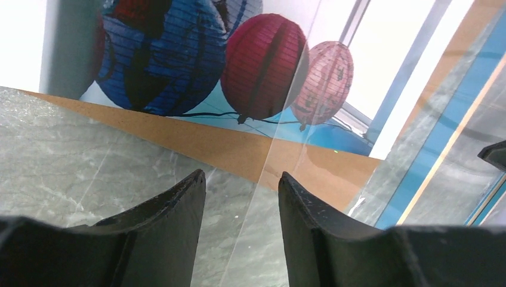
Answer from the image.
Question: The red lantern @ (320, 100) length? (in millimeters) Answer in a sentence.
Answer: The overall length of the red lantern @ (320, 100) works out to 58 mm.

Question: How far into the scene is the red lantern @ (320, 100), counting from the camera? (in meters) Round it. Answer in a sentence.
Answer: The distance from the camera to the red lantern @ (320, 100) is 0.19 m.

